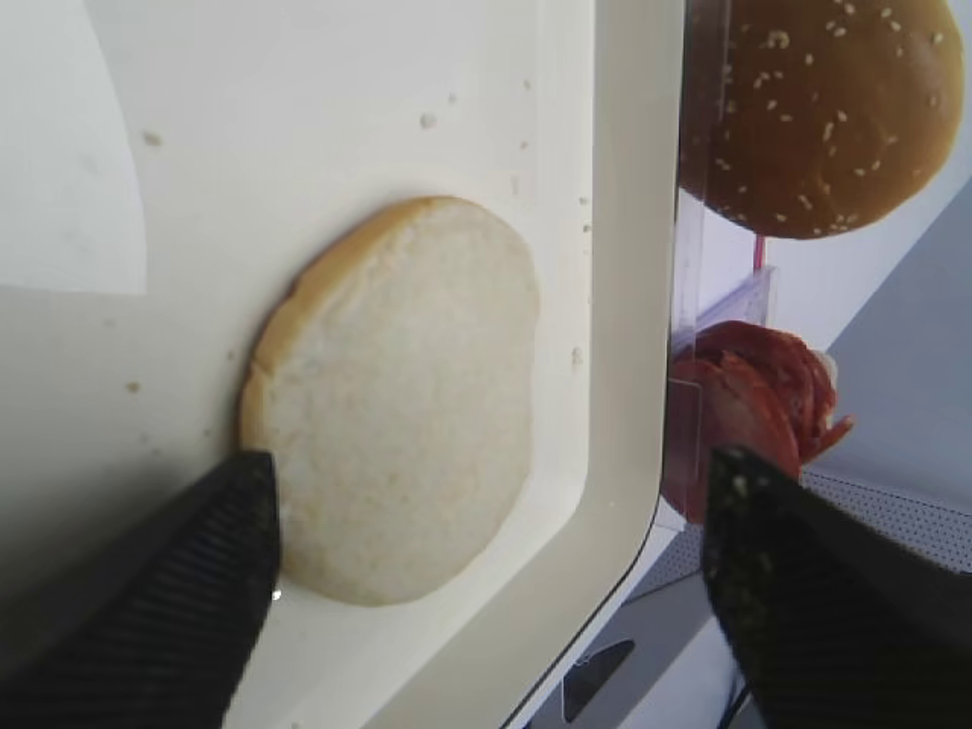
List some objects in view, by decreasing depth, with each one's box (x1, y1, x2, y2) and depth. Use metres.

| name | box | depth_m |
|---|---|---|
| white paper | [767, 0, 972, 351] | 0.521 |
| red meat slice | [696, 322, 854, 463] | 0.276 |
| red meat slice | [664, 352, 800, 524] | 0.250 |
| sesame burger bun | [679, 0, 964, 238] | 0.218 |
| white tray | [0, 0, 680, 729] | 0.131 |
| white paper | [0, 0, 146, 295] | 0.108 |

